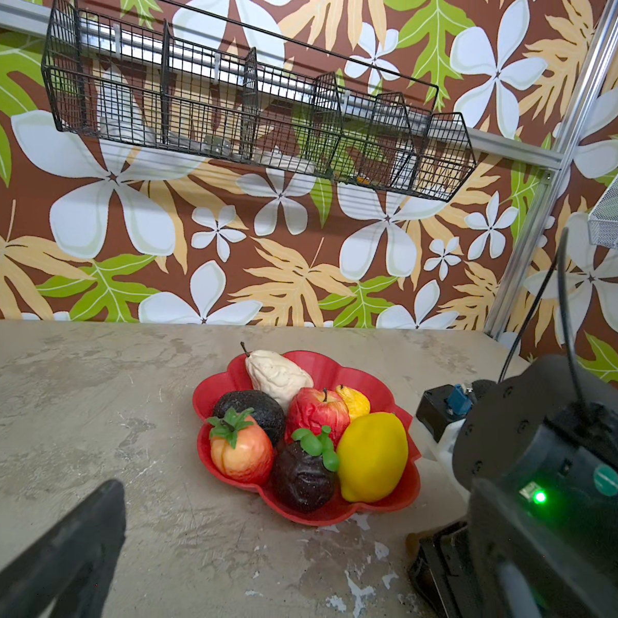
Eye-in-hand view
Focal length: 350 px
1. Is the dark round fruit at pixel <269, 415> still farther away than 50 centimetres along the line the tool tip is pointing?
No.
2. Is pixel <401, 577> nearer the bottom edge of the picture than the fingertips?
Yes.
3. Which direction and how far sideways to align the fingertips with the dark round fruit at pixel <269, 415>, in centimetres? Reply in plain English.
Just about 2.5 centimetres to the left.
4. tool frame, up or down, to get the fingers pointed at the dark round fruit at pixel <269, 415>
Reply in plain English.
Move the gripper down.
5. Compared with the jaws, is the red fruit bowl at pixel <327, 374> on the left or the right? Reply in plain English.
Right, that's it.
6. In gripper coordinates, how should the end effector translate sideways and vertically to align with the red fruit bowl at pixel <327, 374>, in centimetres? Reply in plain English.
Go 4.9 centimetres to the right and 21.2 centimetres down.
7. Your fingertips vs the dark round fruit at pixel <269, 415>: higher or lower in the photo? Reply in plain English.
In the photo, the fingertips appear lower than the dark round fruit at pixel <269, 415>.
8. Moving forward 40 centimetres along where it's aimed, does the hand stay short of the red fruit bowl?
No.
